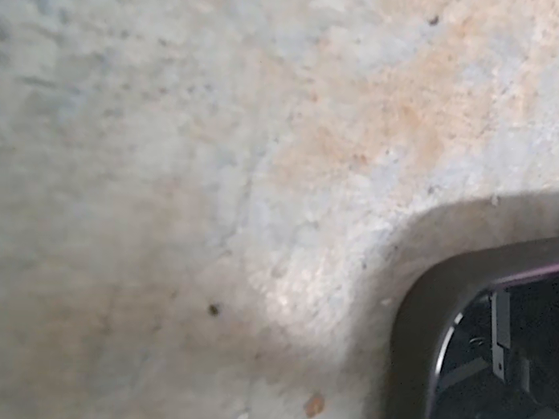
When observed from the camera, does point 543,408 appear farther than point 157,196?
Yes

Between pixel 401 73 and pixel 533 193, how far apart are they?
42mm

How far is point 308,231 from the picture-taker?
0.080 metres

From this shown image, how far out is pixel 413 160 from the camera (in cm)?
8.5

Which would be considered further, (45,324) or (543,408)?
(543,408)

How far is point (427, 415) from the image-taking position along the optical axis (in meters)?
0.086

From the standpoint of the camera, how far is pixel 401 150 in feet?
0.273

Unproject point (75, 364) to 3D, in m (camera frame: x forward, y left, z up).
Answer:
(0.071, 0.022, -0.017)

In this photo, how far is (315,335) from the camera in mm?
85

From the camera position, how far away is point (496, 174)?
9.4 cm

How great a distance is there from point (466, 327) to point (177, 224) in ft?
0.154

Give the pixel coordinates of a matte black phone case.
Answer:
(403, 338)

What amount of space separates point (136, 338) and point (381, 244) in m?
0.037

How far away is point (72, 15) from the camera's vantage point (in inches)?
2.44

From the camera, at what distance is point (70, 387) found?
72 mm

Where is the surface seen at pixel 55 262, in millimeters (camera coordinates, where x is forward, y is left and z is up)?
(68, 23, -5)

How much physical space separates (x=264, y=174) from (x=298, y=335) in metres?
0.024
